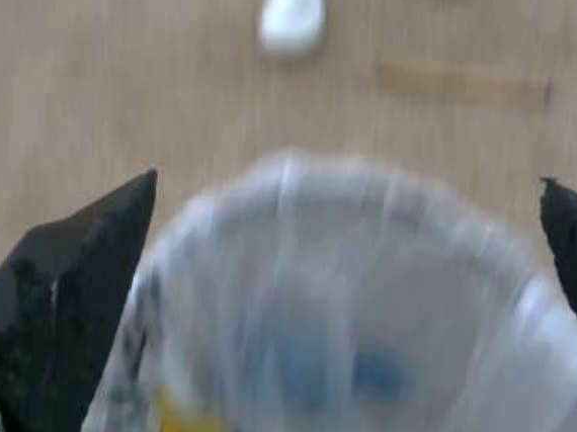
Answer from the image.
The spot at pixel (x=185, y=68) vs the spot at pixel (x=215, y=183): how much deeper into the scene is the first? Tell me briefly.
Looks like 0.126 m.
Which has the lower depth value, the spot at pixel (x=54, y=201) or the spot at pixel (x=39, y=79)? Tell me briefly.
Should be the spot at pixel (x=54, y=201).
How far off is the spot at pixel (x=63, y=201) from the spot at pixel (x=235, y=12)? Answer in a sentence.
My estimate is 0.379 m.
